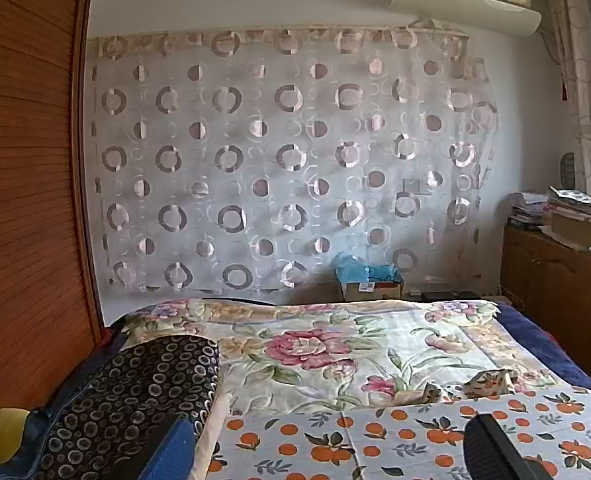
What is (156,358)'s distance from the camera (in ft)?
1.481

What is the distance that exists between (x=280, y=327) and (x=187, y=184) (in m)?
1.062

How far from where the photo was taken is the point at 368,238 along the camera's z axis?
2115 mm

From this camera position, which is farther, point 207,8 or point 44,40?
point 207,8

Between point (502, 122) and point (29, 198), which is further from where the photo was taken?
point (502, 122)

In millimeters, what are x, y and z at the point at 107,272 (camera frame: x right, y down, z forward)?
(-1029, 142, 2084)

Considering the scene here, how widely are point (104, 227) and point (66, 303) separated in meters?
1.132

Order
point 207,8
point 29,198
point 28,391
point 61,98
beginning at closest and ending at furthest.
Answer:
point 28,391 → point 29,198 → point 61,98 → point 207,8

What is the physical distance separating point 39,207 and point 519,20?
91.25 inches

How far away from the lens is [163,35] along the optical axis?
1.897m

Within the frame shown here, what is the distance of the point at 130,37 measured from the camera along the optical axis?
188.6 centimetres

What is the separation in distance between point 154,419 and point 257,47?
1963mm

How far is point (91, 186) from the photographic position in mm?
2011

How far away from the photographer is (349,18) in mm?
1923

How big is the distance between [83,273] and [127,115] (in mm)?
1143

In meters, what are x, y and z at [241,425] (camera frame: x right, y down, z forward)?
(-0.063, 0.202, 0.418)

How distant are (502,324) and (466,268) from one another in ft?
3.132

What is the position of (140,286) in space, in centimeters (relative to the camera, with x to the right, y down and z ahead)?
(-83.5, 22.4, 209.6)

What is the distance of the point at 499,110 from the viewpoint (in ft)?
6.678

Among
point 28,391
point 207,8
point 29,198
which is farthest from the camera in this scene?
point 207,8

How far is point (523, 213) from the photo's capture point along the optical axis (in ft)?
6.703

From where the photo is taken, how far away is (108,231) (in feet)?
6.730

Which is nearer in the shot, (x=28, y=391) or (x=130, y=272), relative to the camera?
(x=28, y=391)
